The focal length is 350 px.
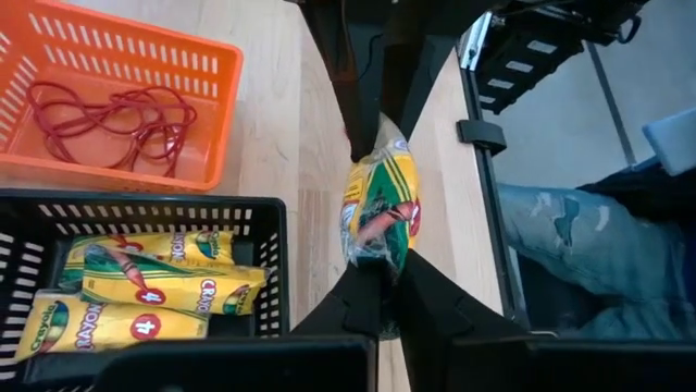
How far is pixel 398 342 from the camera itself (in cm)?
27.3

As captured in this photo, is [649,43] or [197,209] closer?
[197,209]

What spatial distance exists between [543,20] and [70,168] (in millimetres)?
562

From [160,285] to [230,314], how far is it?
46 mm

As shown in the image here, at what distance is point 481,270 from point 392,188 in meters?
0.249

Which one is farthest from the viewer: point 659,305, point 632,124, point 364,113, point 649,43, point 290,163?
point 649,43

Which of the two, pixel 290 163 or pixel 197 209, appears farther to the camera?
pixel 290 163

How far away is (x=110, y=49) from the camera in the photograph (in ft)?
0.815

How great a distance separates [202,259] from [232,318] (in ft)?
0.160

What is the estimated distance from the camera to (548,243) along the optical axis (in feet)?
2.212

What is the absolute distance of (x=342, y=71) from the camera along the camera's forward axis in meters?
0.144

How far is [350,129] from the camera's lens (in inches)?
6.01

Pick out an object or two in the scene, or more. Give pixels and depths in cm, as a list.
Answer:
- orange basket (103, 98): 26.4 cm

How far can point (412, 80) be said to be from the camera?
0.472 feet

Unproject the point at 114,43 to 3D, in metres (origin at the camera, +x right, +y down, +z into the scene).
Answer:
(-0.166, -0.110, 0.245)

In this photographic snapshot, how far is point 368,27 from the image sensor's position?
0.434ft

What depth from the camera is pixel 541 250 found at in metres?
0.686

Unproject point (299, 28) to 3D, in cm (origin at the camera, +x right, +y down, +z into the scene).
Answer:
(-5.2, -17.2, 35.4)
